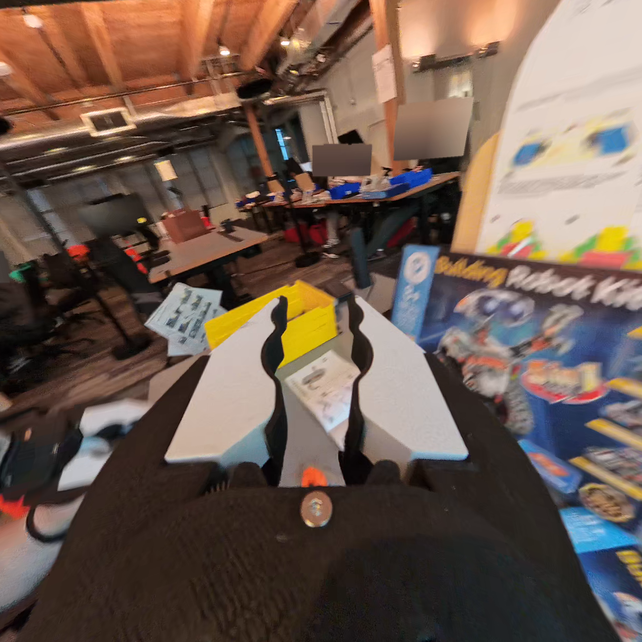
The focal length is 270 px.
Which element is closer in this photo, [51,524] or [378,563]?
[378,563]

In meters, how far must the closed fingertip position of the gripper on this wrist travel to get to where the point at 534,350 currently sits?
0.26

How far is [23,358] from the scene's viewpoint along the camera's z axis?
2776 millimetres

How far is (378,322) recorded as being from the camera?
10.9cm

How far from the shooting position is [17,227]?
484.4 centimetres

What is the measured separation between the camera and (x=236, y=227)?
8.463 ft

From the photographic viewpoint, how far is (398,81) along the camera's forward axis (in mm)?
2921

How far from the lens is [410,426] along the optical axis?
6.9cm

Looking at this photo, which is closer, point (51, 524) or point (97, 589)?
point (97, 589)

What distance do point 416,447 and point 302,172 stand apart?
387.2 centimetres

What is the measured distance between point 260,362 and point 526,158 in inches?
16.66

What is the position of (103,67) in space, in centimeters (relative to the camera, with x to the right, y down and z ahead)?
(-358.9, -417.8, 443.7)

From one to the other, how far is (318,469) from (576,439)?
0.985 ft

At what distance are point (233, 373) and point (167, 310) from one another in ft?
5.60

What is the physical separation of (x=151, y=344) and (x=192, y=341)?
4.813 ft

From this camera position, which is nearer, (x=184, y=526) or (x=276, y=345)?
(x=184, y=526)

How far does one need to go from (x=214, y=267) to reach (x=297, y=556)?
73.30 inches

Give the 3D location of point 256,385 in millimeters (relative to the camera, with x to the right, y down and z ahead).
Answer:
(-20, 20, 81)

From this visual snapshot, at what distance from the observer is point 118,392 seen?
217.8cm

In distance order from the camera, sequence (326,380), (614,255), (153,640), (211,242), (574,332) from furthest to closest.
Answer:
(211,242) > (326,380) > (614,255) > (574,332) > (153,640)

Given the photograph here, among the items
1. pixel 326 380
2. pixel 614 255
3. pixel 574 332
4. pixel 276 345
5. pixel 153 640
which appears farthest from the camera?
pixel 326 380

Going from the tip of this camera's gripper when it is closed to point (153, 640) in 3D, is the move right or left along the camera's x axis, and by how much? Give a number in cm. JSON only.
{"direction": "left", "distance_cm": 2.1}

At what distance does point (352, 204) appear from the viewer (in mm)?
2829

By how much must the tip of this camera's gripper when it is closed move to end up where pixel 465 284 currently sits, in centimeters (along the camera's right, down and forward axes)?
(18.5, -3.4, 18.8)

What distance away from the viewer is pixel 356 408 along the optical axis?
0.07 m

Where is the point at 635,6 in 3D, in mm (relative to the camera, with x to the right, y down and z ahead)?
(300, -300, 257)

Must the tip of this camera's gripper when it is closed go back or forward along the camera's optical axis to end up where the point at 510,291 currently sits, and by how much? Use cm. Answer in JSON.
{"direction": "forward", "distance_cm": 14.5}
